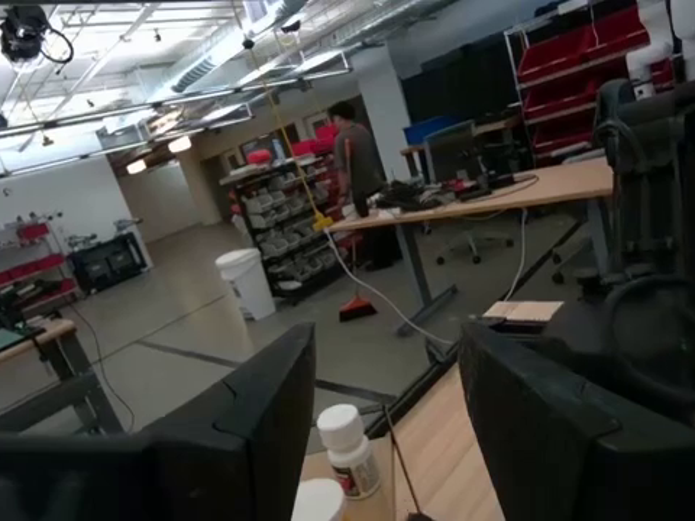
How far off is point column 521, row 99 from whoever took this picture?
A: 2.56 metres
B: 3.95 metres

B

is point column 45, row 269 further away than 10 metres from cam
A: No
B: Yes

A

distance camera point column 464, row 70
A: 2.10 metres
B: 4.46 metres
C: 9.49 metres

B

